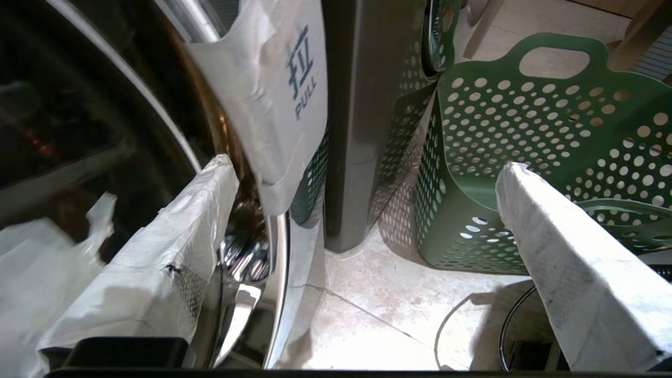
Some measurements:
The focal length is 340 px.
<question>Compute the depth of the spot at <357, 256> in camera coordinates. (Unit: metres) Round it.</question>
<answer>~0.70 metres.</answer>
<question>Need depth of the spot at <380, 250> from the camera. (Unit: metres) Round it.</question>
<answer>~0.70 metres.</answer>
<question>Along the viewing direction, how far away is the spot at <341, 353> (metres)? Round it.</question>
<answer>~0.60 metres.</answer>
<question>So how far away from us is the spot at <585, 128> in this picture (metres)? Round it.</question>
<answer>~0.58 metres.</answer>
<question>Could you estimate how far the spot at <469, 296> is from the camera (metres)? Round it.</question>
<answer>~0.65 metres.</answer>
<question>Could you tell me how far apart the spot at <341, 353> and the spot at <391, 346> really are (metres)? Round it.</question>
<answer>~0.09 metres.</answer>
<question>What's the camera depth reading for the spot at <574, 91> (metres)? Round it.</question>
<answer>~0.53 metres.</answer>
